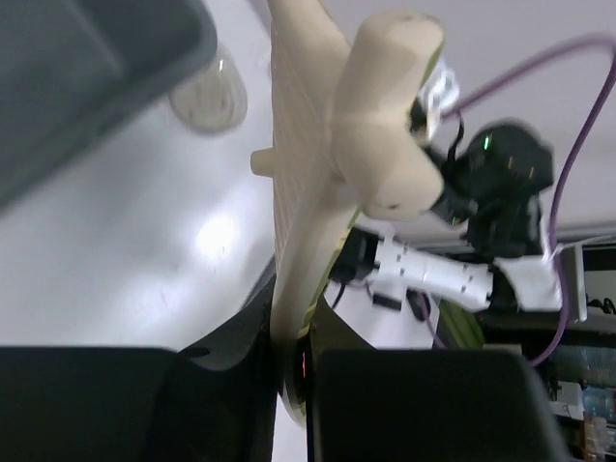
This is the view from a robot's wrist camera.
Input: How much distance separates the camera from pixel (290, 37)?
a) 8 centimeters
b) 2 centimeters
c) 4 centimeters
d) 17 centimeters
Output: a)
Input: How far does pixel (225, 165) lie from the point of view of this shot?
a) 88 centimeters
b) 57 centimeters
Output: b)
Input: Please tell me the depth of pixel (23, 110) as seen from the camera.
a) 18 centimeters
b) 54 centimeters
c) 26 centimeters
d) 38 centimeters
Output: d)
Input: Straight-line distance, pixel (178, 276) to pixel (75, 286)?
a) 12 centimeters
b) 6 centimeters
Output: a)
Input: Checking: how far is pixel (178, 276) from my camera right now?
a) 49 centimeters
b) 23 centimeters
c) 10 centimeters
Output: a)
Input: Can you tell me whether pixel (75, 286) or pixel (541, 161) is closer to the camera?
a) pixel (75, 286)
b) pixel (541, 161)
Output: b)
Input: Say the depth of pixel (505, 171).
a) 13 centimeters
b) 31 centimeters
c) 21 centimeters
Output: b)
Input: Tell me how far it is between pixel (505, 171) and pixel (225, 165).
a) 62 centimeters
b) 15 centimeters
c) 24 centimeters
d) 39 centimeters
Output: d)
